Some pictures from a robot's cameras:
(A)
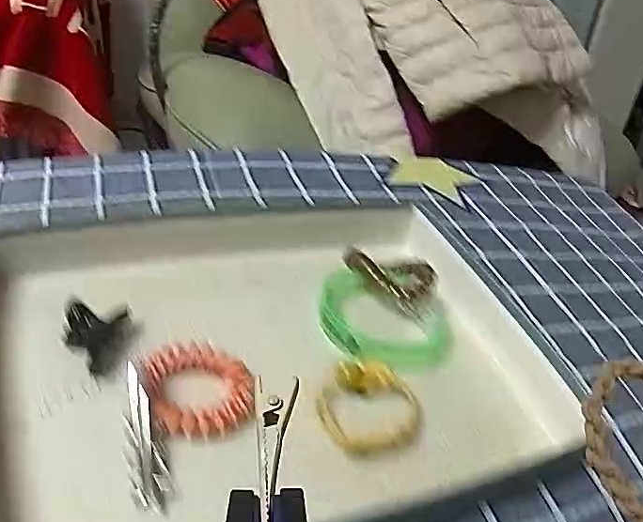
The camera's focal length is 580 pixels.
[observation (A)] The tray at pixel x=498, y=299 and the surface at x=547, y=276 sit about 12.5 cm from each other.
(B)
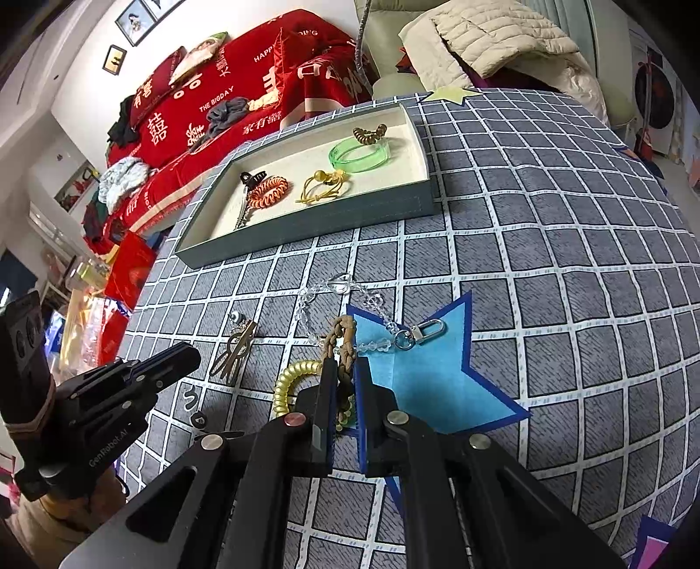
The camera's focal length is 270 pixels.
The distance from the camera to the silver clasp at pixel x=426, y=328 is 16.2 cm.
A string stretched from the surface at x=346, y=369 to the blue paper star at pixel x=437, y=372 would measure 6.1 cm.
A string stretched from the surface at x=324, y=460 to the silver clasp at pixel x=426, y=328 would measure 11.8 cm.
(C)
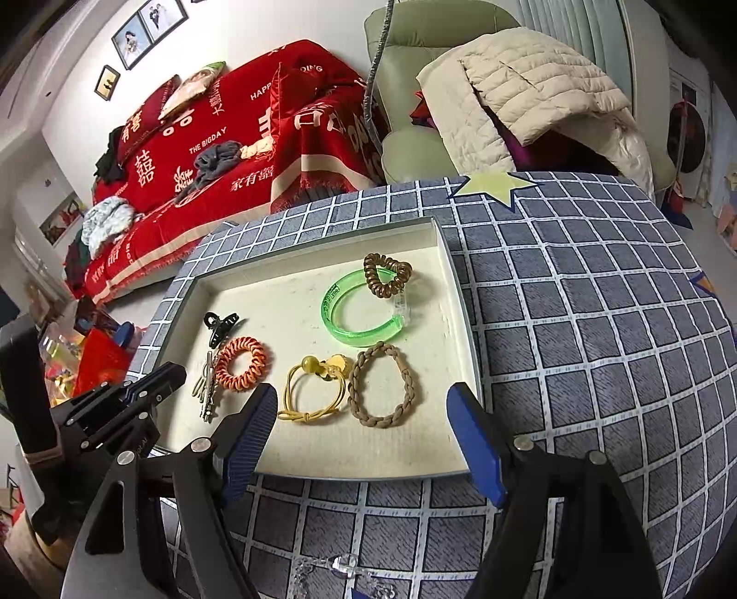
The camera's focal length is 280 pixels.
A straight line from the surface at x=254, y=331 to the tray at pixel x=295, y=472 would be 14.4 cm long.
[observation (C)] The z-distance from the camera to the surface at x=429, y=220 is 24.4 cm.
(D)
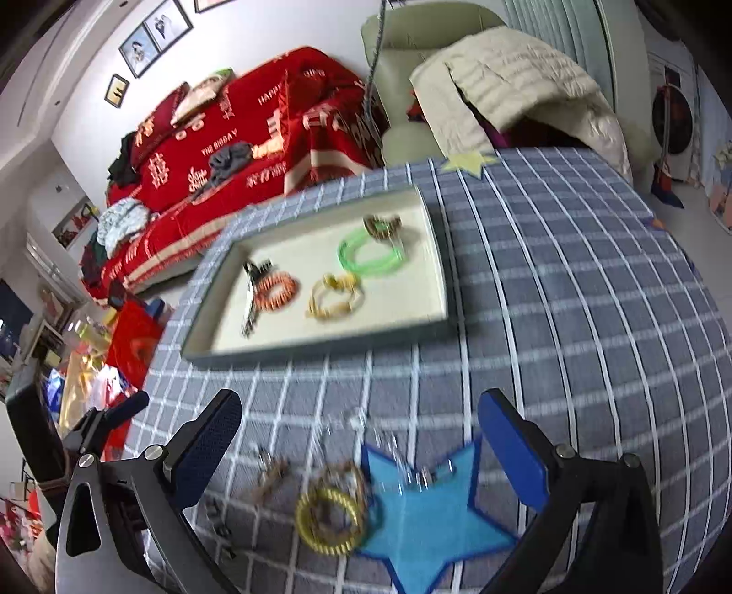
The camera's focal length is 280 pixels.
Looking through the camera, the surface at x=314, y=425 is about 21.5 cm away.
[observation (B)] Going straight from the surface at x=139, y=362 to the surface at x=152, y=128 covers 230.5 cm.
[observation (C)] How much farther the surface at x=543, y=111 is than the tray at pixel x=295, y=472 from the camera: 15.5 cm.
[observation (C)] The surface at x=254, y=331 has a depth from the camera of 26.3 cm.
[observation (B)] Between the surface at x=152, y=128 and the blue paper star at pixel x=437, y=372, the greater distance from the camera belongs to the surface at x=152, y=128.
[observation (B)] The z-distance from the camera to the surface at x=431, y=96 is 34.7 cm.
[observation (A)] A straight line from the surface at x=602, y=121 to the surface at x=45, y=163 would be 112.7 cm long.
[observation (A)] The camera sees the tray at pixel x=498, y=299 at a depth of 34.2 cm.
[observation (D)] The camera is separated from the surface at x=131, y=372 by 41.2 cm.
